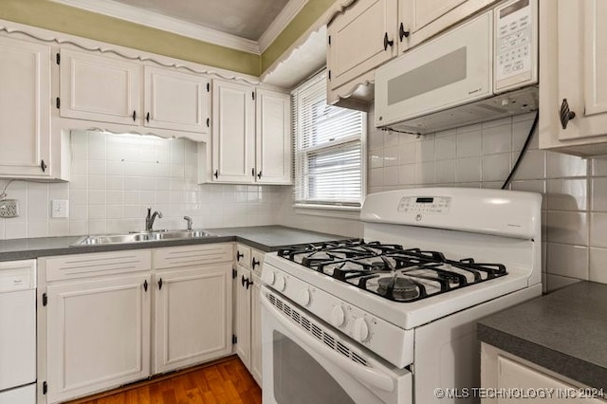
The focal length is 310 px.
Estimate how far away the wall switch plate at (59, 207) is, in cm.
217.2
